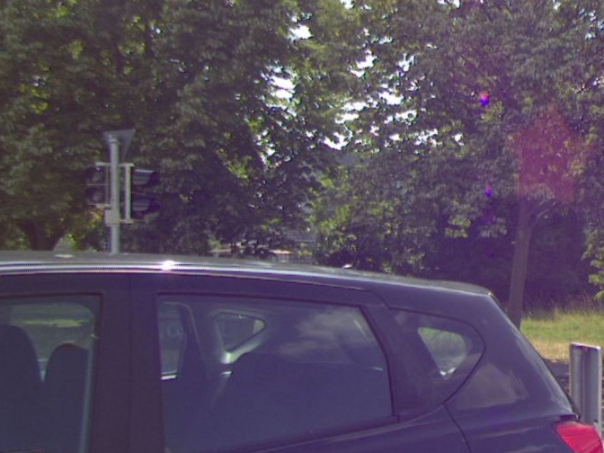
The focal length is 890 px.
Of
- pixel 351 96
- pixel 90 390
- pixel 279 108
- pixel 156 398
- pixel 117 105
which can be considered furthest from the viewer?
pixel 279 108

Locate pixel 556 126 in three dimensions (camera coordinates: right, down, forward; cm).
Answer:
(571, -220, 1964)

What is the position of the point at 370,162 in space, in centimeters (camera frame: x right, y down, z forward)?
(142, -124, 1829)

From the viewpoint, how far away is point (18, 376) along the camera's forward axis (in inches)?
92.2

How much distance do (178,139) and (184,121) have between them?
15.3 inches

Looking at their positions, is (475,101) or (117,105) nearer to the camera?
(475,101)

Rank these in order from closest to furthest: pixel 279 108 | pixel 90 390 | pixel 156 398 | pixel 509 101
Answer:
pixel 90 390 < pixel 156 398 < pixel 509 101 < pixel 279 108

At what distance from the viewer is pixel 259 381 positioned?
333 cm

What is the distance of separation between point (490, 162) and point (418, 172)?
1.57 m

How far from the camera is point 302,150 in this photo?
21.9m

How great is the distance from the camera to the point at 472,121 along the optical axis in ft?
62.0

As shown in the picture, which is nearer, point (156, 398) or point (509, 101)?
point (156, 398)

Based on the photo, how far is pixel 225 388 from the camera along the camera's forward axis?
11.6 feet

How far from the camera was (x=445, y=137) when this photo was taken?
19.1m

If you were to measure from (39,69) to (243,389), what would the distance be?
18911 mm

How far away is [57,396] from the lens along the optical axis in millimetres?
3425

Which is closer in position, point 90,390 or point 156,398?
point 90,390

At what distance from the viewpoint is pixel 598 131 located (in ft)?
57.5

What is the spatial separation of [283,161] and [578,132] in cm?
733

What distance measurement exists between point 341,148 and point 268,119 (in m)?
3.41

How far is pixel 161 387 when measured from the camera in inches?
141

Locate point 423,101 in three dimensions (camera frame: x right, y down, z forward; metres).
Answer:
(2.65, -2.61, 19.38)

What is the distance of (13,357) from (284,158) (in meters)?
20.7
